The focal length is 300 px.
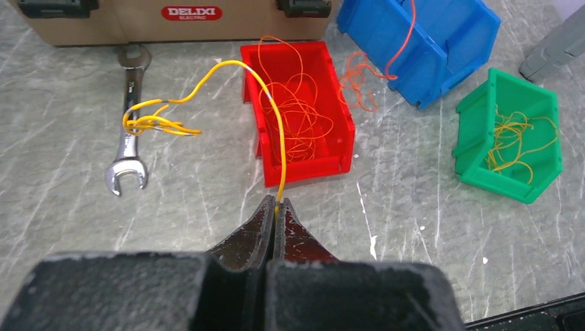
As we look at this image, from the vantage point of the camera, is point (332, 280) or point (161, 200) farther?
point (161, 200)

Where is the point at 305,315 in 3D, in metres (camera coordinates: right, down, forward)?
(0.001, 0.015, 0.030)

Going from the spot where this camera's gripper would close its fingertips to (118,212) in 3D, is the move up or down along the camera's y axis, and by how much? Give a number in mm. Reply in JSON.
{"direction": "down", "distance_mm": 37}

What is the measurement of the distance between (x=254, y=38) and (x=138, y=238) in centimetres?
34.3

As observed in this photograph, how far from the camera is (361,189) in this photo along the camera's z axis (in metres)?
0.44

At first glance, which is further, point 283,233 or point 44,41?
point 44,41

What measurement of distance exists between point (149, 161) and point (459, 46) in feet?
1.76

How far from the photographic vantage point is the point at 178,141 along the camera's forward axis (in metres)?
0.41

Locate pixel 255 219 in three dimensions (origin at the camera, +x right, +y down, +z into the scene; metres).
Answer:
(-0.013, 0.019, 0.109)

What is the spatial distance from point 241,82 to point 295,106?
0.09 m

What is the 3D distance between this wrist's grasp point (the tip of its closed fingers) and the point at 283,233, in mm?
54

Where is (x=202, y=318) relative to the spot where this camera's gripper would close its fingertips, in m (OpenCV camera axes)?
(-0.005, 0.001, -0.114)

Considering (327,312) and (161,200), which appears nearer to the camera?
(327,312)

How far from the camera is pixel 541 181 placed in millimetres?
435

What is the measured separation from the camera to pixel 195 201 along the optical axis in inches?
15.15

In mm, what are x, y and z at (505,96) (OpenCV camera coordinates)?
(354, -118, 488)

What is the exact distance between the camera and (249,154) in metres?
0.42

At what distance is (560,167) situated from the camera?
422 millimetres

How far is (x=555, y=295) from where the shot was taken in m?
0.44

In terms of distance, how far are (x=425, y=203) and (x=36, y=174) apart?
1.714 feet

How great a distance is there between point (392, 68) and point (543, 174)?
27.4 cm

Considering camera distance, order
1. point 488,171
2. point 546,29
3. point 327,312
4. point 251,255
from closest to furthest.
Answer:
1. point 327,312
2. point 251,255
3. point 488,171
4. point 546,29

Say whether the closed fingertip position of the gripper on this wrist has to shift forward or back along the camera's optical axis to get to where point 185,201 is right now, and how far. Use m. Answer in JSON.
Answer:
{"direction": "forward", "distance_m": 0.233}

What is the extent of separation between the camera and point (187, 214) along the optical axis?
1.237 feet

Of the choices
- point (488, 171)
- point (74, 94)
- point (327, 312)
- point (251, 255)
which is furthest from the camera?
point (488, 171)

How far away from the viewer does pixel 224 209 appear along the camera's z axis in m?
0.39

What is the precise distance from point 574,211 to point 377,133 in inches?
14.46
